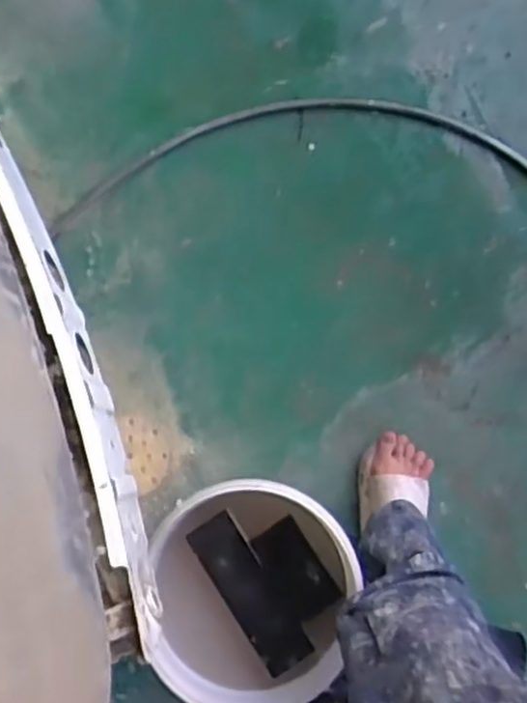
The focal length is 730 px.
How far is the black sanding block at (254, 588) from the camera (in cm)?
101.1
